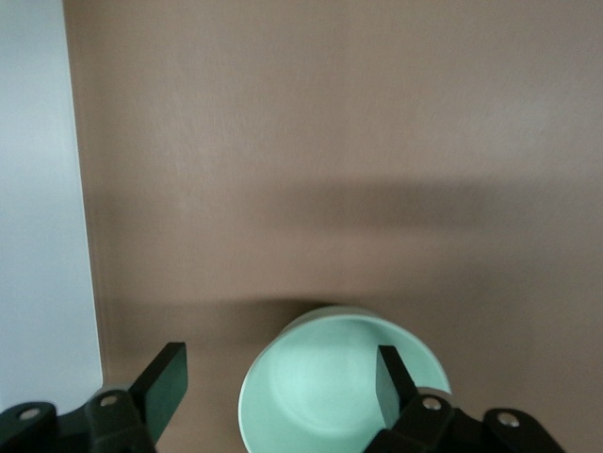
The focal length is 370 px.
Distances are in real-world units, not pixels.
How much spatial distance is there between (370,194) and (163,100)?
0.137 meters

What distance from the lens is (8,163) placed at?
22.2cm

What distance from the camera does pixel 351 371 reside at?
0.804ft

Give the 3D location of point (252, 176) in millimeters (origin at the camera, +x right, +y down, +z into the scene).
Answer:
(-32, -33, 225)

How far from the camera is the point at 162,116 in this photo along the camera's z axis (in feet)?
0.717

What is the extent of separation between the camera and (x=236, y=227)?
230mm

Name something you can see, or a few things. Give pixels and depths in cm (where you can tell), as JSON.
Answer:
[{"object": "clear bin", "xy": [38, 189]}, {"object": "bowl", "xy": [325, 387], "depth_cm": 24.7}]

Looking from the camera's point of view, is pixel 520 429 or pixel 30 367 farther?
pixel 30 367

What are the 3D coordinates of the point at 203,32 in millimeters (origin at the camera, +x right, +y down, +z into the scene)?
(-59, -115, 211)

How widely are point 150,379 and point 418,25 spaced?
0.737 ft

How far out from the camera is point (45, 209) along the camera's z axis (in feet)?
0.744

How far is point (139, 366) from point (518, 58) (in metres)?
0.308

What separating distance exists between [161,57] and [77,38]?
49mm

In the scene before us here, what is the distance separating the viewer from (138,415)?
0.322 feet

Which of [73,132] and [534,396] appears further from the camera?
[534,396]

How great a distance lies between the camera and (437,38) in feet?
0.696

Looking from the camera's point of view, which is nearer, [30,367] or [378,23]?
[378,23]

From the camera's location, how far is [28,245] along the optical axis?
0.756ft
